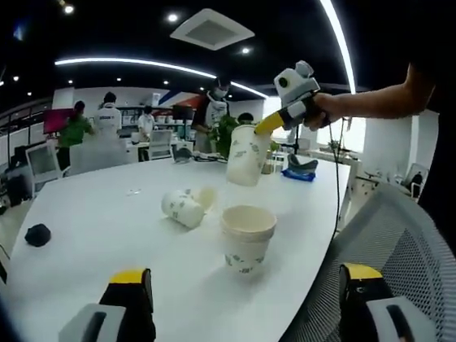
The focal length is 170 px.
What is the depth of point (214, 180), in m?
0.73
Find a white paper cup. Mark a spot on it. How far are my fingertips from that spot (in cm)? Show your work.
Where the fingertips would meet: at (241, 255), depth: about 12.4 cm
White paper cup: at (249, 147), depth: about 26.2 cm
Forward = object depth - fingertip depth = 26.2 - 12.4 = 13.8 cm
Right of the fingertips: about 1.0 cm
Down from the fingertips: about -11.4 cm
Total distance = sqrt(forward^2 + right^2 + down^2) = sqrt(13.8^2 + 1.0^2 + (-11.4)^2) = 17.9 cm
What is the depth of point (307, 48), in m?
2.54
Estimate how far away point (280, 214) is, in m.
0.46
